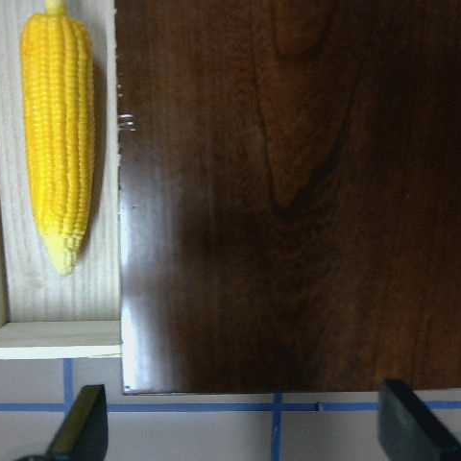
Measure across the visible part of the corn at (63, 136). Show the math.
Real size ≈ 4.6 cm
Endpoints: (25, 138), (93, 136)
Size in the image = √((93 − 25)² + (138 − 136)²) = 68 px
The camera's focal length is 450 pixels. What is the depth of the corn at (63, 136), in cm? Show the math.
Depth = focal length × real size ÷ size in the image = 450 × 4.6 ÷ 68 = 30.4 cm
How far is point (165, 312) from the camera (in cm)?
27.9
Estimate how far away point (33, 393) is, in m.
0.51
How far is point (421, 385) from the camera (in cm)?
28.8
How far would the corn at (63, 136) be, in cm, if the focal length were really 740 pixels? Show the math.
Depth = focal length × real size ÷ size in the image = 740 × 4.6 ÷ 68 = 50.1 cm
